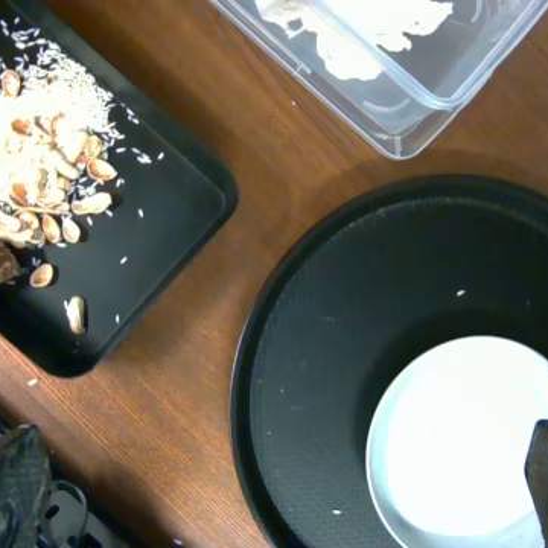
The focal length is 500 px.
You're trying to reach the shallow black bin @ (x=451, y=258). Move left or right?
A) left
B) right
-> B
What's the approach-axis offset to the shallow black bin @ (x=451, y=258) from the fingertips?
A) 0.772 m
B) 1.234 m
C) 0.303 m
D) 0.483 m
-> C
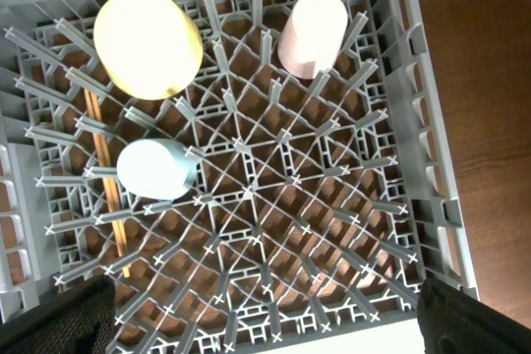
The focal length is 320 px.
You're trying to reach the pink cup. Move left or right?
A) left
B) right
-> B
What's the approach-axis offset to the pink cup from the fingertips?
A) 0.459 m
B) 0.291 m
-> B
